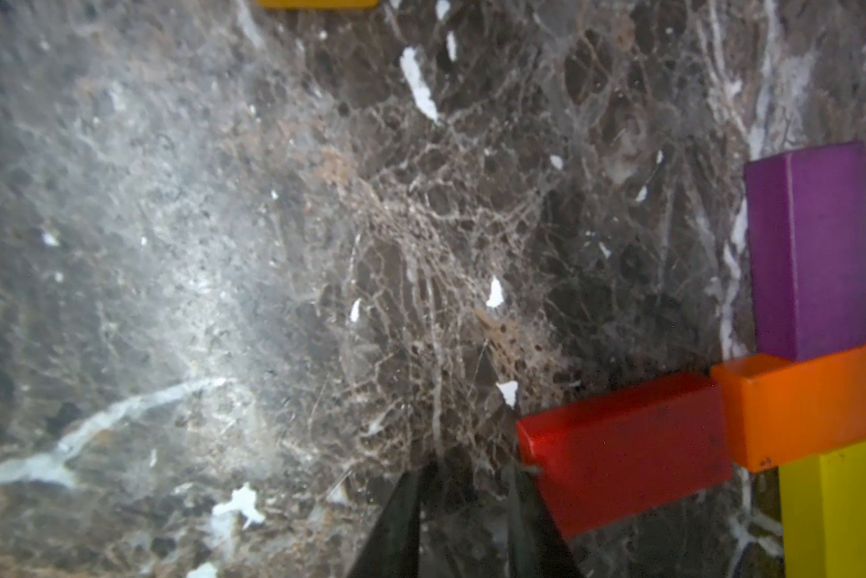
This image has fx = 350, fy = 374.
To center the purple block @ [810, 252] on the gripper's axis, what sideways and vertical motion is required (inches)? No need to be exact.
It's 4 inches to the right and 2 inches up.

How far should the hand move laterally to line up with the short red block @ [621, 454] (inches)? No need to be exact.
Roughly 2 inches to the right.

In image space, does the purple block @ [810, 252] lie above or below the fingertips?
In the photo, the purple block @ [810, 252] is above the fingertips.

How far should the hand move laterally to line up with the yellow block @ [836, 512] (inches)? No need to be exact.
Roughly 5 inches to the right.

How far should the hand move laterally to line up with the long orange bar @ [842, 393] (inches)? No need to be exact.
Roughly 5 inches to the right.

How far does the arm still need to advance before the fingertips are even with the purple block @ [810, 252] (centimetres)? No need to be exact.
About 4 centimetres.

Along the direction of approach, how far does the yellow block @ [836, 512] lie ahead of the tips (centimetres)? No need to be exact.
Approximately 1 centimetre.

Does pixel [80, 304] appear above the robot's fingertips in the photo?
Yes.

